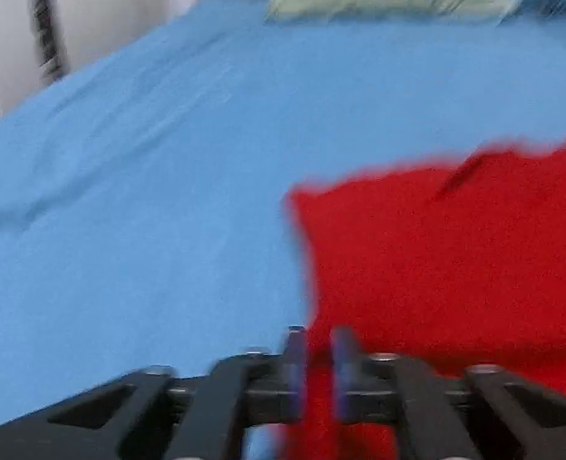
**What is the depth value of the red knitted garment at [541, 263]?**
roughly 21.7 centimetres

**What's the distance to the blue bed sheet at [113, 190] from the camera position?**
roughly 33.8 centimetres

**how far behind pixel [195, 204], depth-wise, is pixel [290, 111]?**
roughly 14.2 centimetres

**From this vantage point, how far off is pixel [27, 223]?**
roughly 30.4 centimetres

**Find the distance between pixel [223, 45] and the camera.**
roughly 74.2 centimetres

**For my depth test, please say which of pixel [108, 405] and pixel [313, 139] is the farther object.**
pixel [313, 139]

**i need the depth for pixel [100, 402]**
roughly 8.3 centimetres

